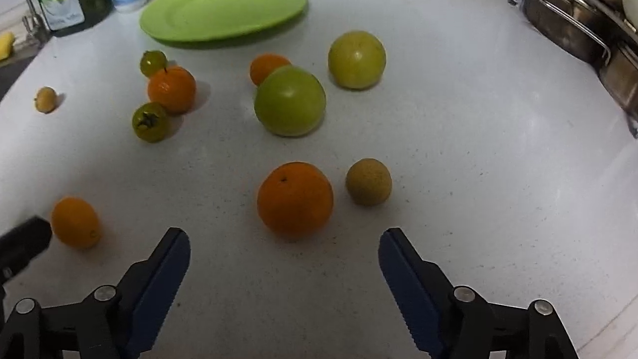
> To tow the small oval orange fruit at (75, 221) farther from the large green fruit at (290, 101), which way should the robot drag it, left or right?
left
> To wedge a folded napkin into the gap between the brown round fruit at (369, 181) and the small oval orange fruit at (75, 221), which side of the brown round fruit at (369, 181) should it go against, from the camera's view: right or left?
left
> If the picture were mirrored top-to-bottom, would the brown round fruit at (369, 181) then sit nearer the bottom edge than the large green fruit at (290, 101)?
no
